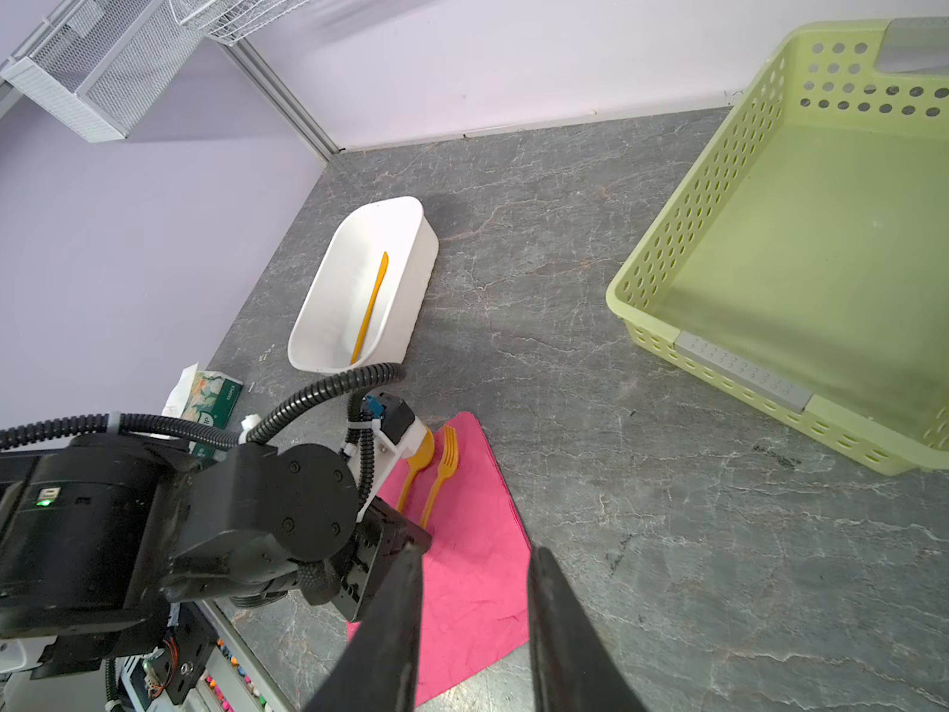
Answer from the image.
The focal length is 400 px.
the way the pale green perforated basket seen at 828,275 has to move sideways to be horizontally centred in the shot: left.
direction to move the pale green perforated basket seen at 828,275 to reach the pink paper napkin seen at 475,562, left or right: left
